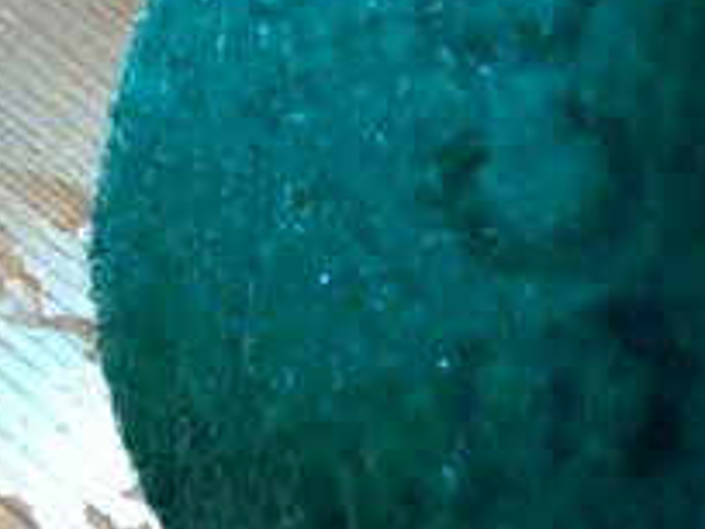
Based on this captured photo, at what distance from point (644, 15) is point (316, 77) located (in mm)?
20

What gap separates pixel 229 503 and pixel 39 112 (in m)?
0.226

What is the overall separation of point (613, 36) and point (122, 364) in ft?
0.124

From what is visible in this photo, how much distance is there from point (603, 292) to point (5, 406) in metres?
0.255

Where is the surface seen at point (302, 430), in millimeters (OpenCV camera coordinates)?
(-3, 10, 69)

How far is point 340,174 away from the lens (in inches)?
2.69

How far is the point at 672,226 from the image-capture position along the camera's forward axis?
0.206 feet

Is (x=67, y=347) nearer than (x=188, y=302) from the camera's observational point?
No

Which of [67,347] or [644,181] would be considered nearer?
[644,181]

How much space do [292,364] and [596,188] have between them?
2.1cm

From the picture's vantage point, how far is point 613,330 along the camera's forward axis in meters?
0.063

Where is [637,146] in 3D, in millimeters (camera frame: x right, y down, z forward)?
(16, -7, 63)

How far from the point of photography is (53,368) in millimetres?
291

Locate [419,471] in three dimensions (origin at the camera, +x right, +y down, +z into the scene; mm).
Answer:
(4, 12, 66)

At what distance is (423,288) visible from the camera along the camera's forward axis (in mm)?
66

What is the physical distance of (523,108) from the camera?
6.5 centimetres

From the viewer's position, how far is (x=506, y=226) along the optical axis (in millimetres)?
65

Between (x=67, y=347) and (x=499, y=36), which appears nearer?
(x=499, y=36)

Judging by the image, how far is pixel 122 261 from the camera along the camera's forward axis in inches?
2.96

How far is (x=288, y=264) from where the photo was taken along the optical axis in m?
0.070
